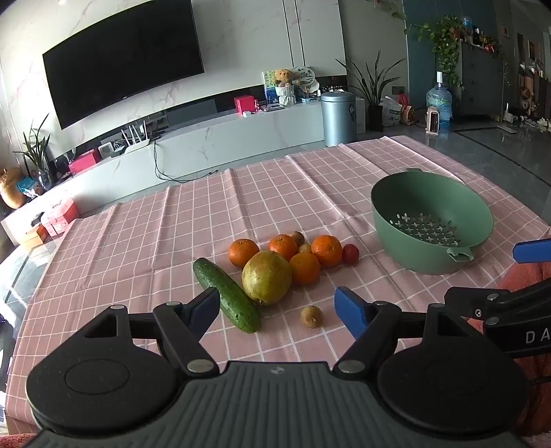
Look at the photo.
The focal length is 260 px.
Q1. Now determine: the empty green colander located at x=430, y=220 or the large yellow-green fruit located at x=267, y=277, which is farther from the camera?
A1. empty green colander

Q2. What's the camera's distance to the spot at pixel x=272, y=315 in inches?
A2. 12.4

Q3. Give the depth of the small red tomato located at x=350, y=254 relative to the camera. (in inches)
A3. 14.0

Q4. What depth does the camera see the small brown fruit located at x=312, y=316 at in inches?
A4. 11.3

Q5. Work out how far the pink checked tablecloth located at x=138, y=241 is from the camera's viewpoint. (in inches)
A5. 19.3

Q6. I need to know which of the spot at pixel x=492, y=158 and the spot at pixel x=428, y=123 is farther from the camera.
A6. spot at pixel x=428, y=123

